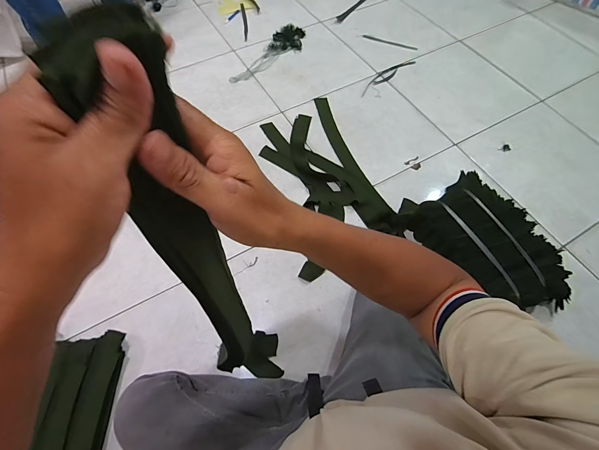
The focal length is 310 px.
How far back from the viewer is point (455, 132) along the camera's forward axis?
0.975 meters

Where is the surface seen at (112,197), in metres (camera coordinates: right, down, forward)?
(-0.086, -0.013, 0.141)

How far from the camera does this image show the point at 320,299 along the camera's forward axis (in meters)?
0.716

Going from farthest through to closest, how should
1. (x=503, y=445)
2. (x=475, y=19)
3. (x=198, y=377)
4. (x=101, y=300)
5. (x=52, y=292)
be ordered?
1. (x=475, y=19)
2. (x=101, y=300)
3. (x=198, y=377)
4. (x=503, y=445)
5. (x=52, y=292)

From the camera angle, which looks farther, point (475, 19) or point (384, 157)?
point (475, 19)

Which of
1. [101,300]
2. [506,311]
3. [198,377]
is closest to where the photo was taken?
[506,311]

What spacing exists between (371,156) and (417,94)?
0.345 m

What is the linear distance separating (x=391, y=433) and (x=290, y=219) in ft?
0.686

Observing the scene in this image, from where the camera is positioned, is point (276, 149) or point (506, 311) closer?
point (506, 311)

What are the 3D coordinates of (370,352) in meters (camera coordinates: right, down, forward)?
(0.125, 0.225, 0.538)

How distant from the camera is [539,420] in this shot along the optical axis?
0.638 ft

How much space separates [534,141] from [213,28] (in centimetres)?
128.6

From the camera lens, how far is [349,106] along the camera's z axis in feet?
3.414

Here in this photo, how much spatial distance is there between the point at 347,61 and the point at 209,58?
0.541 m

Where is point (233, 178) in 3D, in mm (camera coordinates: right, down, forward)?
(-40, -28, 185)

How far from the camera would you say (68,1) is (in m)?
1.434

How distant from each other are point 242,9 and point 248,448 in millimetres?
1556

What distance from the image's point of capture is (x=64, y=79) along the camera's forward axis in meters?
0.122

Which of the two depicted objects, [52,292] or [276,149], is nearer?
[52,292]

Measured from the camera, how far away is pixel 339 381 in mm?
548

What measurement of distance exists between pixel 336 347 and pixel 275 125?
0.697m

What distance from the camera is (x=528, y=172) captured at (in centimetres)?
92.0

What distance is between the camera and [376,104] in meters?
1.054
